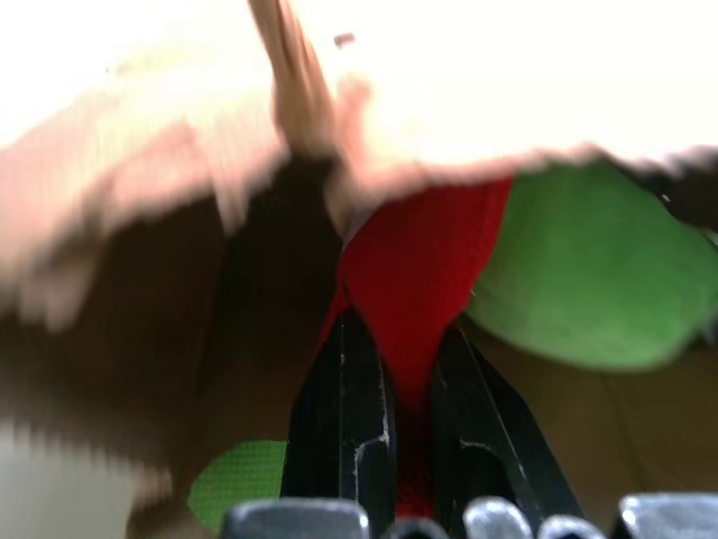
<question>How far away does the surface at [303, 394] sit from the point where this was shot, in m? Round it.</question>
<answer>0.07 m</answer>
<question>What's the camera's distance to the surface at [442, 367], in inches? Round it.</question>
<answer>3 in</answer>
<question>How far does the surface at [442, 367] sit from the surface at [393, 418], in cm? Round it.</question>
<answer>1 cm</answer>
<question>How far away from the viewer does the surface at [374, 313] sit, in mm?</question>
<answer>74 mm</answer>
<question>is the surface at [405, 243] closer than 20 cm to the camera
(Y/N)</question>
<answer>Y</answer>
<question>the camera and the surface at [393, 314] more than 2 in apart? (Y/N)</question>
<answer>Y</answer>
